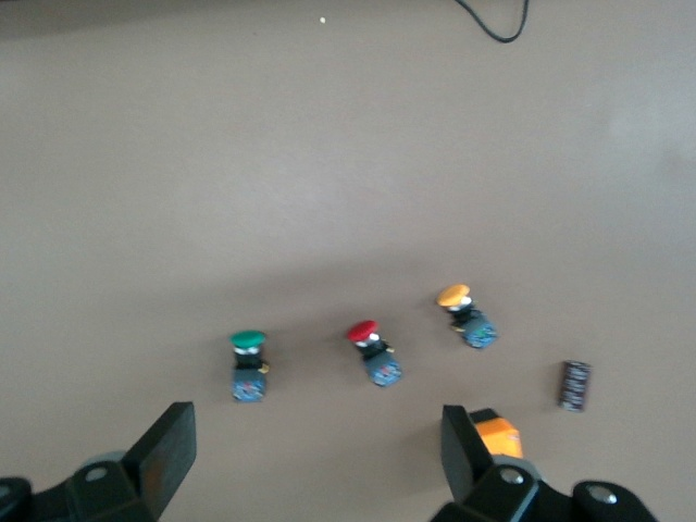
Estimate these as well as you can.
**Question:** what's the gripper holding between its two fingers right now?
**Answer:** nothing, it's open

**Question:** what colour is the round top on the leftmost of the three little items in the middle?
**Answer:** green

**Question:** For this image, determine the depth of pixel 463,282. Tell me briefly.
**Answer:** It's roughly 540 mm from the lens.

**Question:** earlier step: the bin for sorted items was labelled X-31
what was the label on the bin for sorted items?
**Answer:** the bin was labelled X-31.

**Question:** how about pixel 240,399, is it farther than 260 mm from the camera
**Answer:** yes

**Question:** How far away does the spot at 575,383 sit from the point where this was shot? Tell me briefly.
**Answer:** 546 mm or so.

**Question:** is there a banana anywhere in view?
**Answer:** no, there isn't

